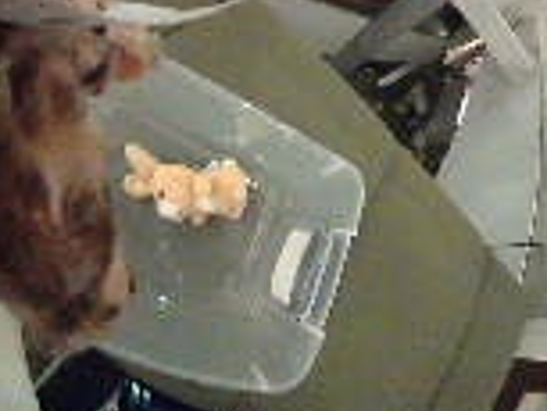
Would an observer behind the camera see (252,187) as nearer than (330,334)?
Yes

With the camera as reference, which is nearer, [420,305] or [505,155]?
[420,305]

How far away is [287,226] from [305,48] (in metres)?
0.42

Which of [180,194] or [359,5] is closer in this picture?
[180,194]

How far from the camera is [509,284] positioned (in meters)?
0.88

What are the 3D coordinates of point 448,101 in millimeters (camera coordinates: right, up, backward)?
(3874, 2041, -4801)

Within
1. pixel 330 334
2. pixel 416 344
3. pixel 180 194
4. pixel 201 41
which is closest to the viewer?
pixel 180 194

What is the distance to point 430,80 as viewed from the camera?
5.03 m

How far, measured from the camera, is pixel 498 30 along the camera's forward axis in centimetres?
283.9

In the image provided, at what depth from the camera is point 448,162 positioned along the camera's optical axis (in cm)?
373.4

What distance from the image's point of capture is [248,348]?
37.2cm

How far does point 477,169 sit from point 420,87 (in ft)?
10.14

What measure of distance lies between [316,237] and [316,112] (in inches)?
12.13

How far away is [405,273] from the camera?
640 mm

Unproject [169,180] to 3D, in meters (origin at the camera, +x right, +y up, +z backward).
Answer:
(-0.143, 0.029, -0.363)

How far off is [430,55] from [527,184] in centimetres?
417.4

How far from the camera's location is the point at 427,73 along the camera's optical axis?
5034mm

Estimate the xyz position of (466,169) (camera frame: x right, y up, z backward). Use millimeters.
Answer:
(2756, 335, -3273)

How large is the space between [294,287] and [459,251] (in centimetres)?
64.7

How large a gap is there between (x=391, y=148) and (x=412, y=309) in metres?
0.43

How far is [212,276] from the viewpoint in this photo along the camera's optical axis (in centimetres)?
46.0

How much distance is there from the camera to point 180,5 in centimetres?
44.5

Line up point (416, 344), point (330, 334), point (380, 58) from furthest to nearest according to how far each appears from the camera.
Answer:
point (380, 58) → point (416, 344) → point (330, 334)
